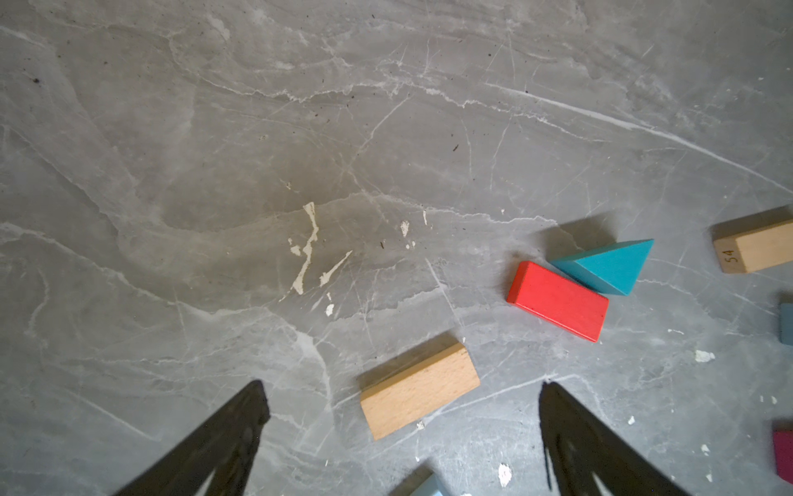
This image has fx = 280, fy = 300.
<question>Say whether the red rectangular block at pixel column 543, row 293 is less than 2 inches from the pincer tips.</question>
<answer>nope</answer>
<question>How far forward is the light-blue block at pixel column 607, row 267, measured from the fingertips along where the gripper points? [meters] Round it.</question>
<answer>0.08 meters</answer>
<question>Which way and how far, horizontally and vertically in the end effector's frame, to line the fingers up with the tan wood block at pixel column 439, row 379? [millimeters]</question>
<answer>26 millimeters right and 63 millimeters down</answer>
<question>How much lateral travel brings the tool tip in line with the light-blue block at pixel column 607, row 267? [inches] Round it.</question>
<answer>5 inches right</answer>
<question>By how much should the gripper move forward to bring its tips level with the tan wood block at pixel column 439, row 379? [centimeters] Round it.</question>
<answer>6 centimeters</answer>
